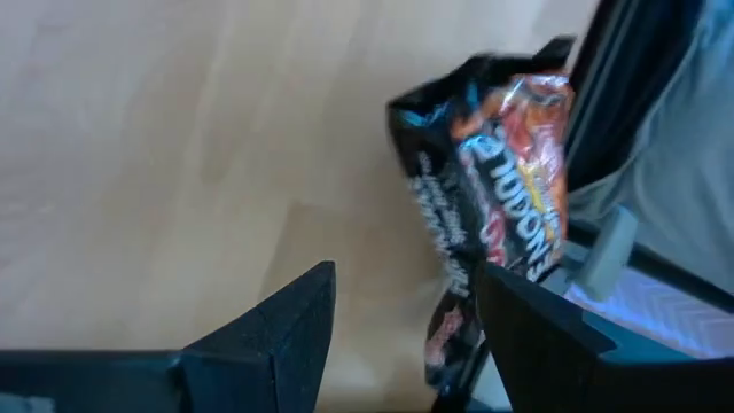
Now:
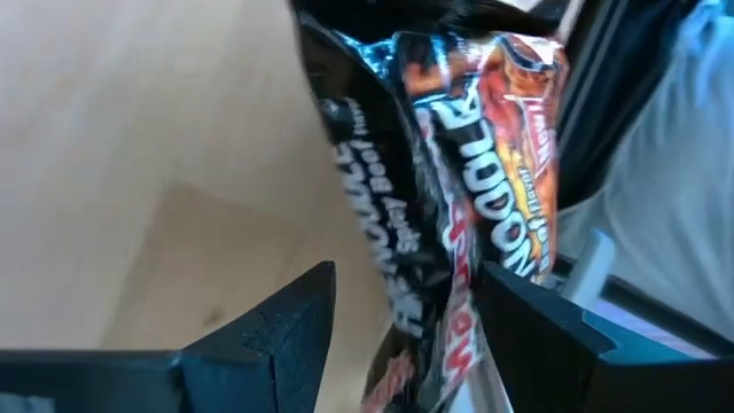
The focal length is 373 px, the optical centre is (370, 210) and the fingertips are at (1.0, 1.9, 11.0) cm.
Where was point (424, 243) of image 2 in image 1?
[469, 237]
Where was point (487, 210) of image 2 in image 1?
[513, 211]
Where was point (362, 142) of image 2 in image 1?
[428, 176]
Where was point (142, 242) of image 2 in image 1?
[276, 243]
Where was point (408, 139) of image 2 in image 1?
[456, 172]
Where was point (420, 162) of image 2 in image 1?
[464, 186]
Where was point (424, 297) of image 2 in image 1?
[469, 272]
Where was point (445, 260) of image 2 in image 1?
[482, 249]
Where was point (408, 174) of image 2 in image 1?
[457, 195]
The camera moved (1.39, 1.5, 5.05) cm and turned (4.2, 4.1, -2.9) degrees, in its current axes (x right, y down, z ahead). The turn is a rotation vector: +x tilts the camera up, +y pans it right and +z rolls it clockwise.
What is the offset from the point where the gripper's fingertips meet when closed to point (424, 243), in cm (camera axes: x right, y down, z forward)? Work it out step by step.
In image 1: (469, 237)
Lens distortion: small
Corrected for the turn = (469, 237) rotated by (-4.2, -4.1, 2.9) degrees = (439, 268)
Disparity in y = 268 - 243 = 25 px
Pixels from centre = 268 - 210 = 58 px
Depth = (focal length * move down - pixels from centre * move ahead) / disparity = (373 * 1.5 - 58 * 5.05) / 25 = (559.5 - 292.9) / 25 = 266.6 / 25 = 10.7 cm
Right of the camera = (x - centre x) * depth / focal length = (424 - 370) * 10.7 / 373 = 1.5 cm
Down from the camera = (y - centre y) * depth / focal length = (243 - 210) * 10.7 / 373 = 0.9 cm
Offset = (right, down, depth) - fingertips = (1.5, 0.9, 10.7) - (1.0, 1.9, 11.0) = (0.5, -1.0, -0.3) cm
Is that point where the fingertips would close? yes
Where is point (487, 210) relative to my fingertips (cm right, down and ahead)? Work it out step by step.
In image 1: (513, 211)
Lens distortion: small
Corrected for the turn = (513, 211) rotated by (-4.2, -4.1, 2.9) degrees = (483, 244)
Disparity in y = 244 - 210 = 34 px
Pixels from centre = 244 - 210 = 34 px
Depth = (focal length * move down - pixels from centre * move ahead) / disparity = (373 * 1.5 - 34 * 5.05) / 34 = (559.5 - 171.7) / 34 = 387.8 / 34 = 11.4 cm
Right of the camera = (x - centre x) * depth / focal length = (487 - 370) * 11.4 / 373 = 3.6 cm
Down from the camera = (y - centre y) * depth / focal length = (210 - 210) * 11.4 / 373 = 0.0 cm
Offset = (right, down, depth) - fingertips = (3.6, 0.0, 11.4) - (1.0, 1.9, 11.0) = (2.6, -1.9, 0.4) cm
Is that point where the fingertips would close? maybe
